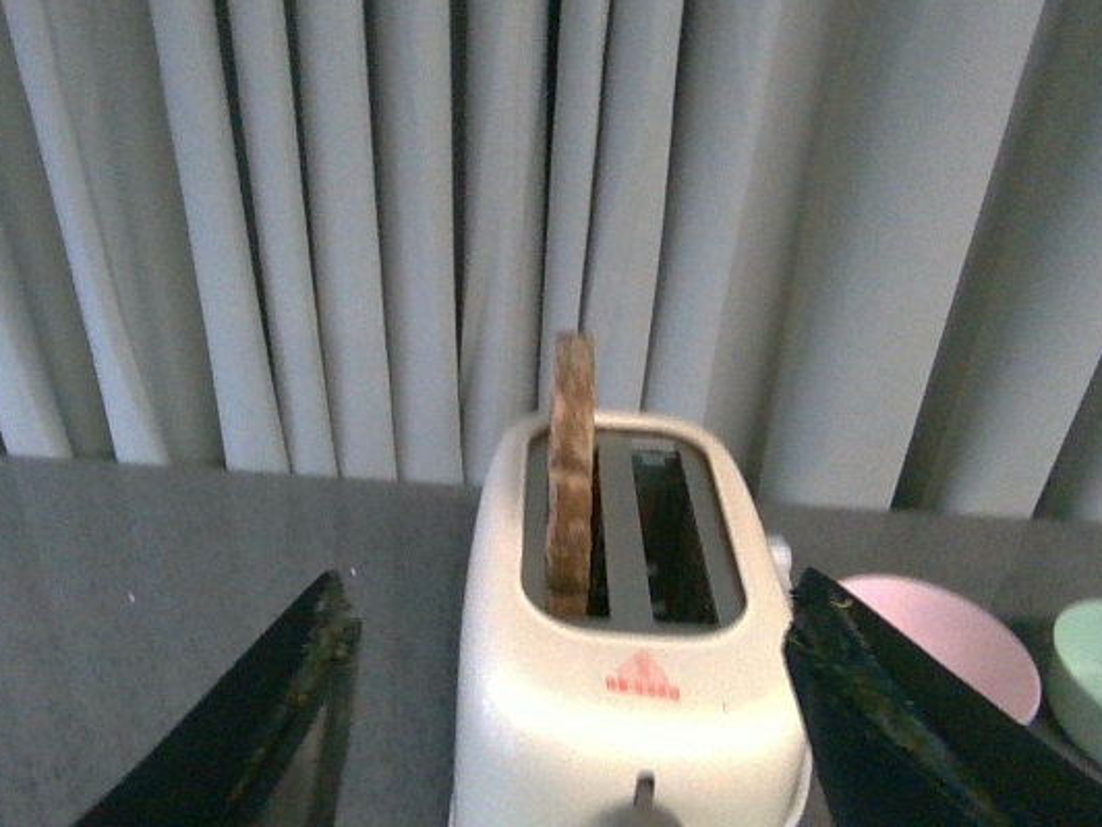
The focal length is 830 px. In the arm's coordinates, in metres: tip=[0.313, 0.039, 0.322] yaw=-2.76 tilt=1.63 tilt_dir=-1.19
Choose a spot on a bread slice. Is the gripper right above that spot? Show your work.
Bread slice: pixel (574, 457)
Where the gripper would land: below the image
Gap right in the image: about 0.032 m
Gap up in the image: about 0.195 m
Image right, in the arm's axes = (cos(yaw), sin(yaw)) = (cos(-2.76), sin(-2.76)) = (-0.928, -0.372)
Image up, in the arm's axes = (-sin(yaw), cos(yaw)) = (0.372, -0.928)
Move = gap right * image right + gap up * image up = 0.032 * (-0.928, -0.372) + 0.195 * (0.372, -0.928) = (0.043, -0.193) m
Target = tip + move = (0.313, 0.039) + (0.043, -0.193) = (0.356, -0.154) m
Length of the move = sqrt(0.043^2 + (-0.193)^2) = 0.198 m
Lined up (within 0.02 m)? 0.198 >= 0.02, so no
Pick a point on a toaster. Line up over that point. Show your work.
Toaster: pixel (626, 728)
Where the gripper would land: below the image
Gap right in the image: about 0.046 m
Gap up in the image: about 0.111 m
Image right, in the arm's axes = (cos(yaw), sin(yaw)) = (cos(-2.76), sin(-2.76)) = (-0.928, -0.372)
Image up, in the arm's axes = (-sin(yaw), cos(yaw)) = (0.372, -0.928)
Move = gap right * image right + gap up * image up = 0.046 * (-0.928, -0.372) + 0.111 * (0.372, -0.928) = (-0.001, -0.120) m
Target = tip + move = (0.313, 0.039) + (-0.001, -0.120) = (0.312, -0.081) m
Length of the move = sqrt((-0.001)^2 + (-0.120)^2) = 0.120 m
Lined up before the move (within 0.02 m)? 0.120 >= 0.02, so no
